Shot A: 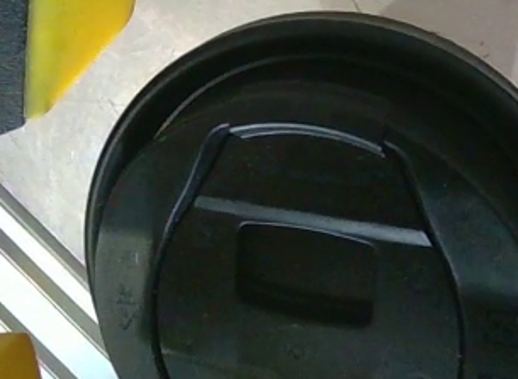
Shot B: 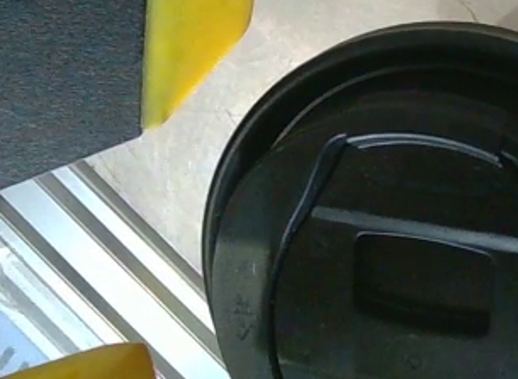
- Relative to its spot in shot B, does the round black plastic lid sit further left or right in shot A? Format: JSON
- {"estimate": "left"}
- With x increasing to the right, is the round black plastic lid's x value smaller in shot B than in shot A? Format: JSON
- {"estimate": "no"}
